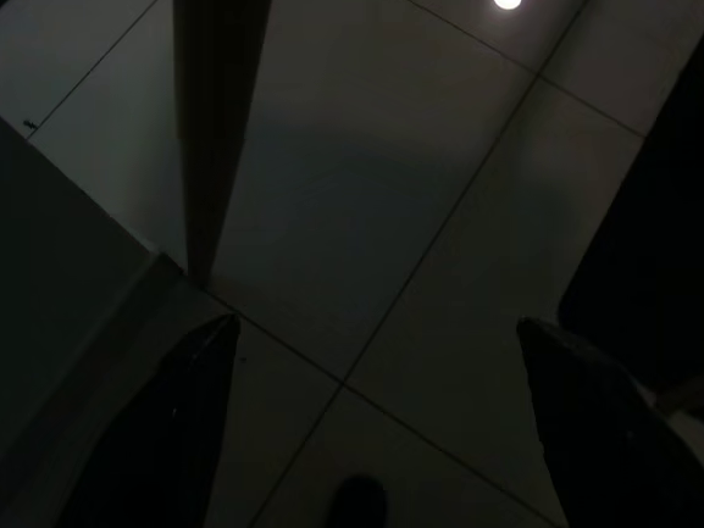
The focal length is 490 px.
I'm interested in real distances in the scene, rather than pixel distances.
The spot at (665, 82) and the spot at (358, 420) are 74.4 centimeters apart.
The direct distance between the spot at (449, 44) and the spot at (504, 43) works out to 9.3 centimeters.
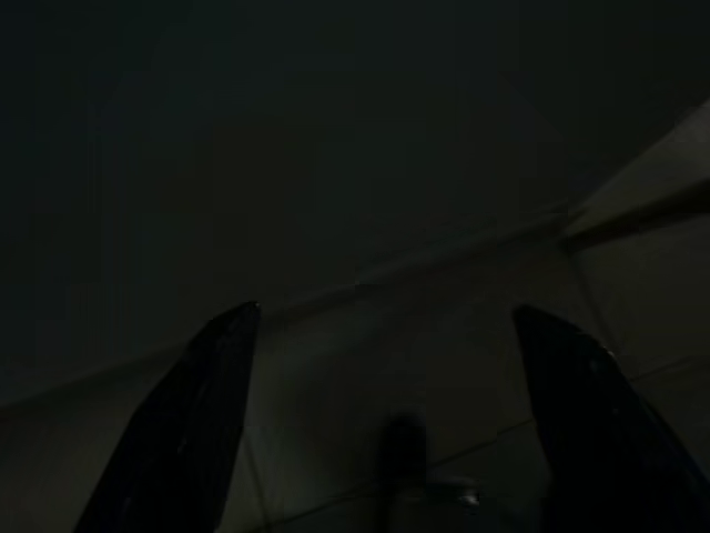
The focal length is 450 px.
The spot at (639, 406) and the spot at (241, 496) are 65.2 centimeters apart.
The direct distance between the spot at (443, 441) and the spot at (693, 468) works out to 59.6 centimeters.
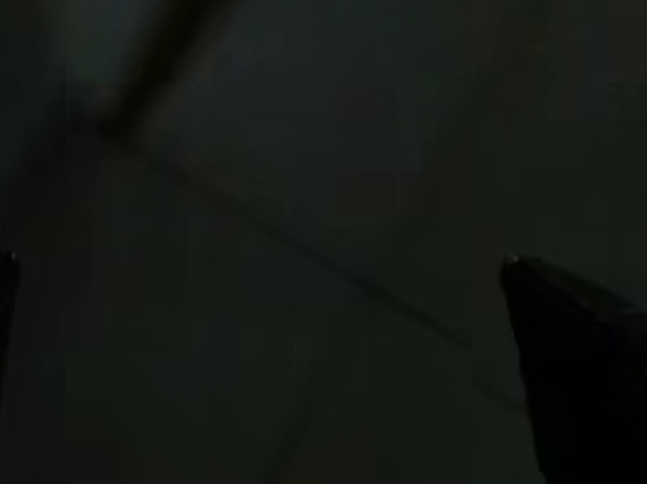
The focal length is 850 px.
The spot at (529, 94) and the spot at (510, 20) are 7.1 centimeters apart.
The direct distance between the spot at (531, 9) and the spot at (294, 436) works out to 44.6 centimeters.
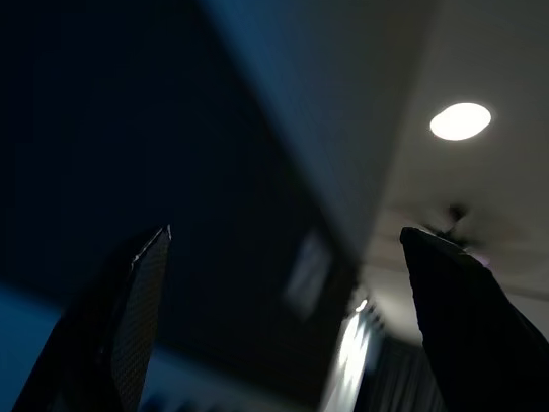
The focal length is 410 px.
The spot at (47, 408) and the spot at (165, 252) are 5.1 centimeters apart.
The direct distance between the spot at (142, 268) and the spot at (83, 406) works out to 2.9 centimeters.
